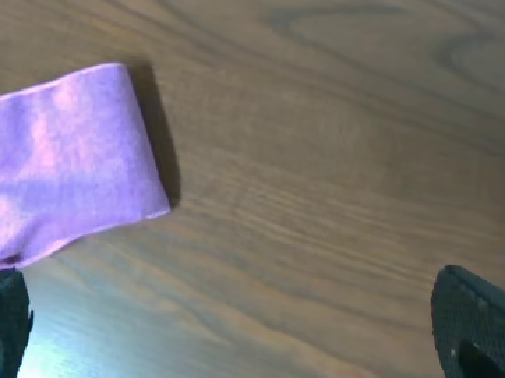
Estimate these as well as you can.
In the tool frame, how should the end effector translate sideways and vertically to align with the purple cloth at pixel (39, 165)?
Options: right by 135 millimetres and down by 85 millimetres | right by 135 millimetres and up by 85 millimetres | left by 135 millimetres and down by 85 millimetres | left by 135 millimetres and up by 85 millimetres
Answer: left by 135 millimetres and down by 85 millimetres
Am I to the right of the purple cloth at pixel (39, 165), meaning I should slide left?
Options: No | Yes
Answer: Yes
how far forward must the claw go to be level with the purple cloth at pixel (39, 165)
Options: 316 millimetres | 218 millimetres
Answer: 218 millimetres
